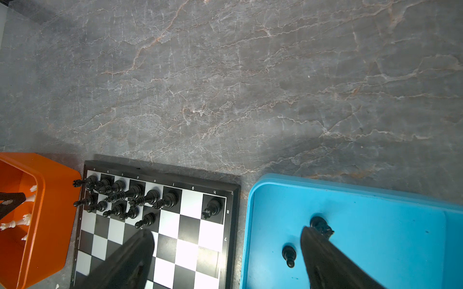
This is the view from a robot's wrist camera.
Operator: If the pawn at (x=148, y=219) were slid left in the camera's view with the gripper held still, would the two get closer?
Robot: no
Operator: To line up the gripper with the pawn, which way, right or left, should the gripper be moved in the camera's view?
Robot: left
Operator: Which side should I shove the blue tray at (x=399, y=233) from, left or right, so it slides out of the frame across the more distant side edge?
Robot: right
